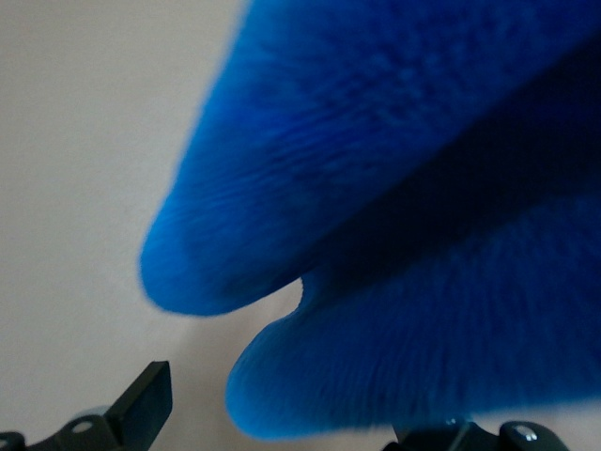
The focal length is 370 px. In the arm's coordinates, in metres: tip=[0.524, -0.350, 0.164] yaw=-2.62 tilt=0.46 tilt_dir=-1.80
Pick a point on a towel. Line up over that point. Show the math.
Towel: pixel (404, 234)
Going straight down, the gripper lands at: (280, 367)
Gap right in the image ≈ 0.016 m
Gap up in the image ≈ 0.044 m
Image right, in the arm's axes = (cos(yaw), sin(yaw)) = (cos(-2.62), sin(-2.62)) = (-0.867, -0.498)
Image up, in the arm's axes = (-sin(yaw), cos(yaw)) = (0.498, -0.867)
Move = gap right × image right + gap up × image up = 0.016 × (-0.867, -0.498) + 0.044 × (0.498, -0.867) = (0.008, -0.046) m
Goal = tip + move = (0.524, -0.350) + (0.008, -0.046) = (0.532, -0.396) m
Length of the move = √(0.008² + (-0.046)²) = 0.047 m
Lined up before moving (within 0.02 m)? 0.047 ≥ 0.02, so no
